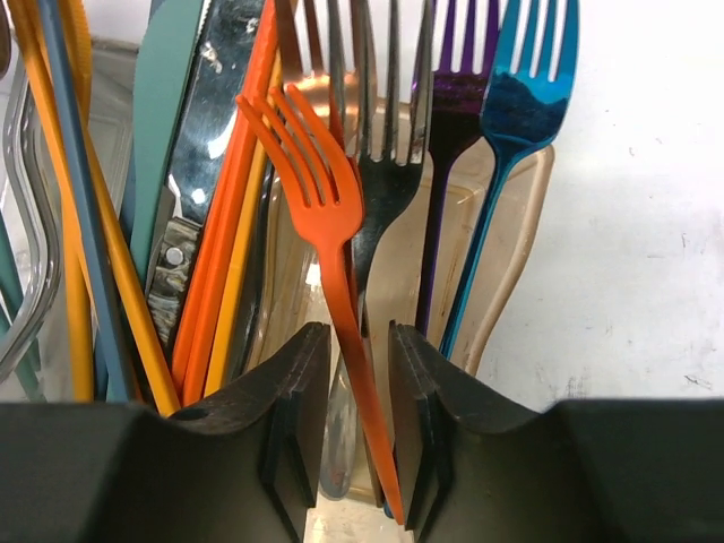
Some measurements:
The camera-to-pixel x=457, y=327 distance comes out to 15.7 centimeters.
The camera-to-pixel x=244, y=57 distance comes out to 12.8 centimeters.
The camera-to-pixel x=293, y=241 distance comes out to 14.4 centimeters.
